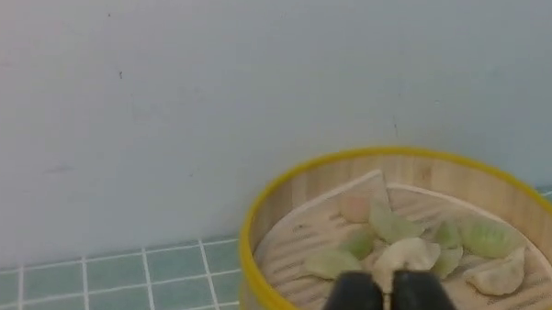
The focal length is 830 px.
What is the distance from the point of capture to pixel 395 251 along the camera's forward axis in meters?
0.612

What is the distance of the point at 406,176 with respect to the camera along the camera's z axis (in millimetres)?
736

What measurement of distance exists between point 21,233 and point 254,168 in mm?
192

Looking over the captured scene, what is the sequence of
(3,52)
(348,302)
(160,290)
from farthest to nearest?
(160,290)
(3,52)
(348,302)

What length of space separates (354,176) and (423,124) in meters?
0.080

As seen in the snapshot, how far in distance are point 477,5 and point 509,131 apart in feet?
0.469

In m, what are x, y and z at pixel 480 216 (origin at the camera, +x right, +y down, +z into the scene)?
(0.173, 0.053, 0.688)

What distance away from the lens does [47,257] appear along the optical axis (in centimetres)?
71.5

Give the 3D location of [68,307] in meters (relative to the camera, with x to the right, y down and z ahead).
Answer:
(-0.157, 0.117, 0.666)

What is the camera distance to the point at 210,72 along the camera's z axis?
659 millimetres

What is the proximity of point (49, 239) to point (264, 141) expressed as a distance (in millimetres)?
192

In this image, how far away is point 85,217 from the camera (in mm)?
704

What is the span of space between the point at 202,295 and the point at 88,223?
0.115 m

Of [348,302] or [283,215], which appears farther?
[283,215]

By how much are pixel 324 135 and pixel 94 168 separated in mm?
190

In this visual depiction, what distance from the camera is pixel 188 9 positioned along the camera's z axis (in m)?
0.626

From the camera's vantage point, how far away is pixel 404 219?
0.671m

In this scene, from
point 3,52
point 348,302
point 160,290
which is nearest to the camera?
point 348,302

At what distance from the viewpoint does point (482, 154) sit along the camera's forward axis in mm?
772

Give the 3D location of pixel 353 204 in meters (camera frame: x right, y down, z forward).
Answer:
(0.065, 0.042, 0.702)

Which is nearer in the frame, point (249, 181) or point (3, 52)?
point (3, 52)

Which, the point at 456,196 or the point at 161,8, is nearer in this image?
the point at 161,8

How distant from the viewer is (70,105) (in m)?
0.647
